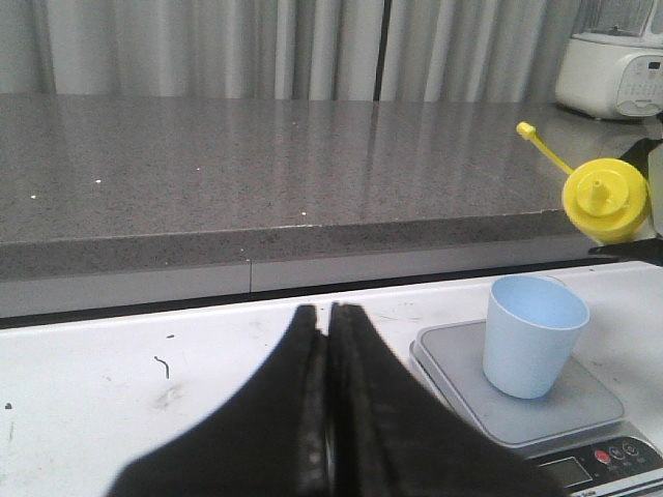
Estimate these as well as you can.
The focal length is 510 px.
Distance of the spot at (609, 34) from the lens? No need to be exact. -> About 47 inches.
Distance of the spot at (9, 298) from the lens? No need to be exact. -> About 20 inches.
Distance of the spot at (473, 414) from the lens? No need to be exact. -> About 16 inches.
Distance of the spot at (84, 321) from the lens? No need to be exact. -> About 21 inches.
Distance of the spot at (324, 42) from the lens? No need to be exact. -> About 45 inches.
Distance of the spot at (345, 87) from the lens? No need to be exact. -> About 48 inches.
